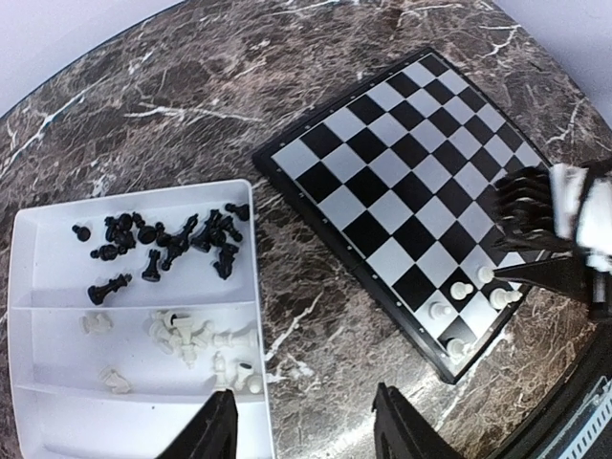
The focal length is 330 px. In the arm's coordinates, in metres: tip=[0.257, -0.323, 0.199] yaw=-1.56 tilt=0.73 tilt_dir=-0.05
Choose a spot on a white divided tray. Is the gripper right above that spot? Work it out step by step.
White divided tray: at (69, 416)
Going straight down, the gripper lands at: (294, 360)
Gap right in the image ≈ -0.230 m
Gap up in the image ≈ -0.079 m
Image right, in the arm's axes = (cos(yaw), sin(yaw)) = (cos(-1.56), sin(-1.56)) = (0.011, -1.000)
Image up, in the arm's axes = (-sin(yaw), cos(yaw)) = (1.000, 0.011)
Move = gap right × image right + gap up × image up = -0.230 × (0.011, -1.000) + (-0.079) × (1.000, 0.011) = (-0.082, 0.229) m
Goal = tip + move = (0.257, -0.323) + (-0.082, 0.229) = (0.175, -0.094) m
Length of the move = √((-0.082)² + 0.229²) = 0.243 m
Lined up (within 0.02 m)? 0.243 ≥ 0.02, so no
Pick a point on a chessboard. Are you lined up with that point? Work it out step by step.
Chessboard: at (394, 166)
Going straight down, the gripper lands at: (294, 360)
Gap right in the image ≈ 0.097 m
Gap up in the image ≈ 0.173 m
Image right, in the arm's axes = (cos(yaw), sin(yaw)) = (cos(-1.56), sin(-1.56)) = (0.011, -1.000)
Image up, in the arm's axes = (-sin(yaw), cos(yaw)) = (1.000, 0.011)
Move = gap right × image right + gap up × image up = 0.097 × (0.011, -1.000) + 0.173 × (1.000, 0.011) = (0.174, -0.095) m
Goal = tip + move = (0.257, -0.323) + (0.174, -0.095) = (0.431, -0.418) m
Length of the move = √(0.174² + (-0.095)²) = 0.198 m
Lined up (within 0.02 m)? 0.198 ≥ 0.02, so no
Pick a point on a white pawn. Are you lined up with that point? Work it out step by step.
White pawn: at (500, 296)
Going straight down, the gripper lands at: (294, 360)
Gap right in the image ≈ 0.191 m
Gap up in the image ≈ 0.043 m
Image right, in the arm's axes = (cos(yaw), sin(yaw)) = (cos(-1.56), sin(-1.56)) = (0.011, -1.000)
Image up, in the arm's axes = (-sin(yaw), cos(yaw)) = (1.000, 0.011)
Move = gap right × image right + gap up × image up = 0.191 × (0.011, -1.000) + 0.043 × (1.000, 0.011) = (0.045, -0.191) m
Goal = tip + move = (0.257, -0.323) + (0.045, -0.191) = (0.302, -0.514) m
Length of the move = √(0.045² + (-0.191)²) = 0.196 m
Lined up (within 0.02 m)? 0.196 ≥ 0.02, so no
